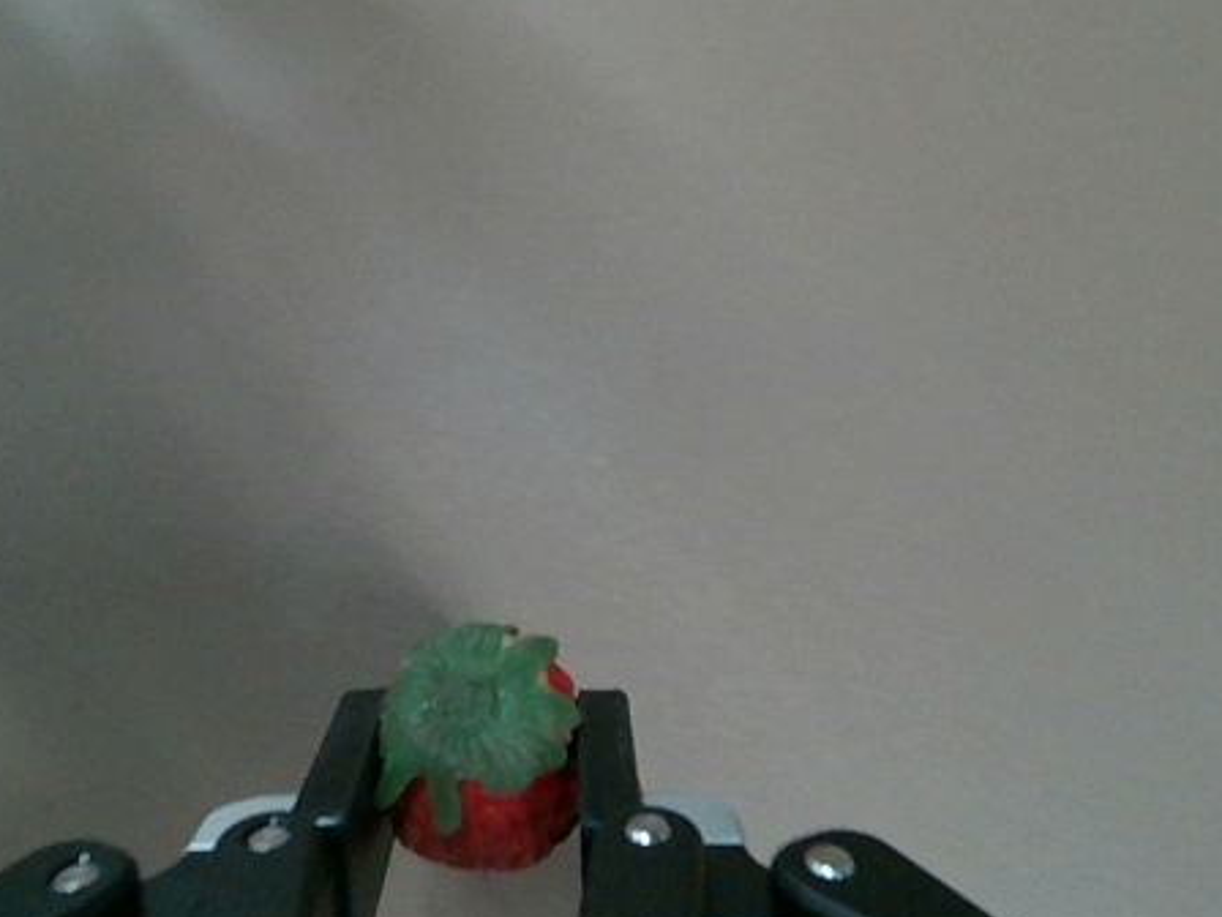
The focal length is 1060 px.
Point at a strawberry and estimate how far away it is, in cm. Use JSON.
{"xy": [478, 781], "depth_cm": 13.6}
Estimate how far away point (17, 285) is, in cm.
24.2
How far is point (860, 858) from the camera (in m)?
0.108
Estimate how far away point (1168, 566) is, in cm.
21.3
